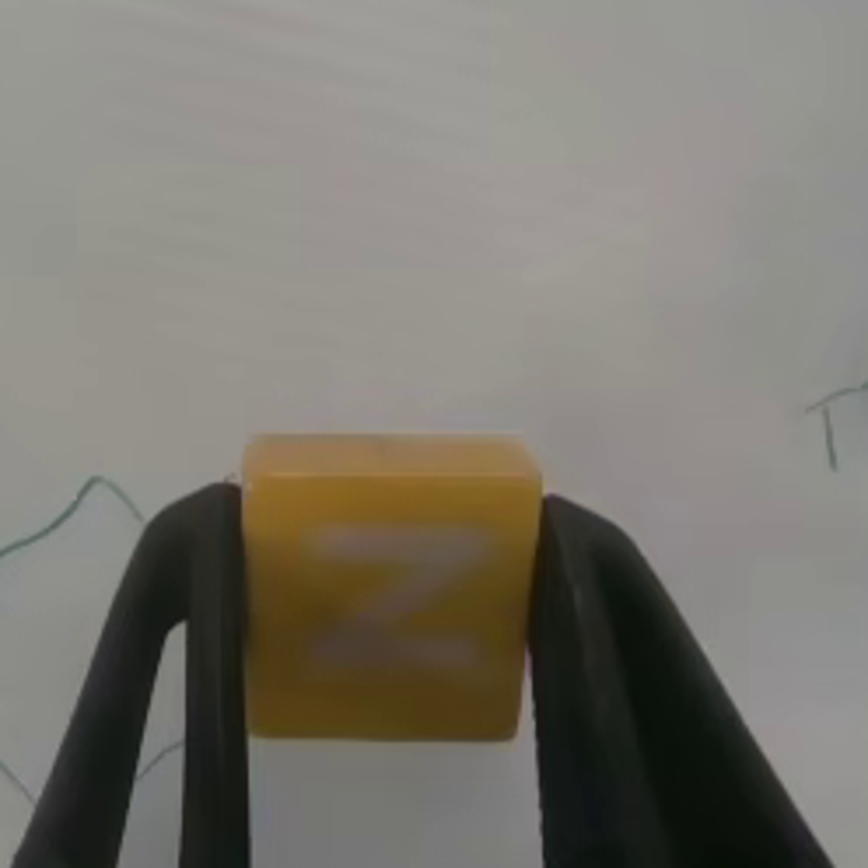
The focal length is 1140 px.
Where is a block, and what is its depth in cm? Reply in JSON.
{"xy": [390, 519], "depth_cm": 11.5}
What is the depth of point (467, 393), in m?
0.187
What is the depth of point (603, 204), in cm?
17.8
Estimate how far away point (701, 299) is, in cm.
18.5
